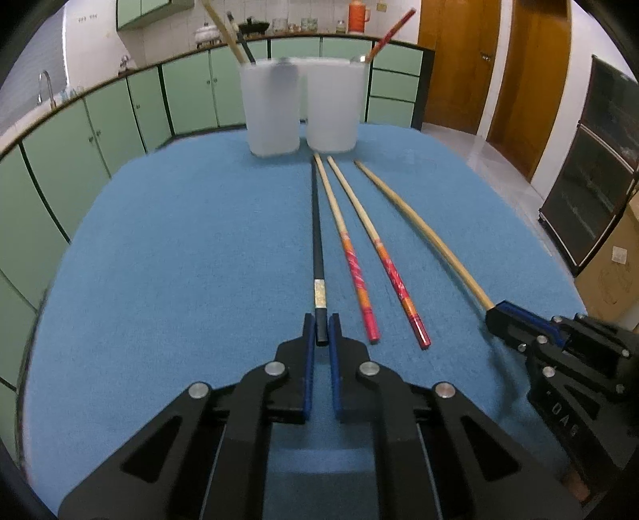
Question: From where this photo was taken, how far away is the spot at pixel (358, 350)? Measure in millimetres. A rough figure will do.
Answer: 91

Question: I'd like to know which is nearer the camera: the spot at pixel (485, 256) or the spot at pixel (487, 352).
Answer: spot at pixel (487, 352)

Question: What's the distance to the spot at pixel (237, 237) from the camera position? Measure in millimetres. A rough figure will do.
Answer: 192

